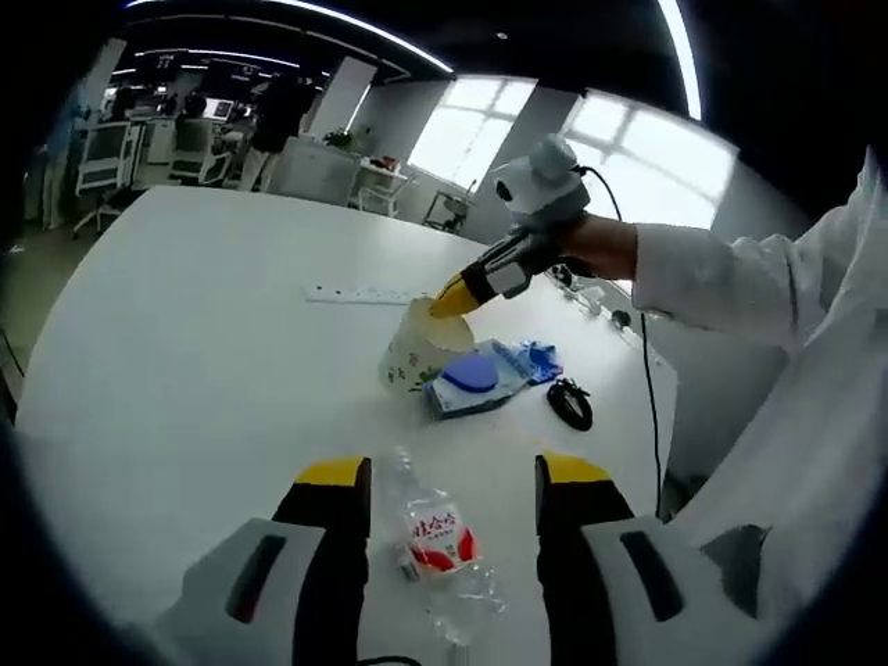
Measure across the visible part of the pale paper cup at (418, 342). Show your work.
Actual span ≈ 9.4 cm
Edge pixels: (379, 375), (452, 316)
Span in pixels = √((452 − 379)² + (375 − 316)²) = 94 px
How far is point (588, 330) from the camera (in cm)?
104.7
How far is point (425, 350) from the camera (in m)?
0.25
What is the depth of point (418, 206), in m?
3.92
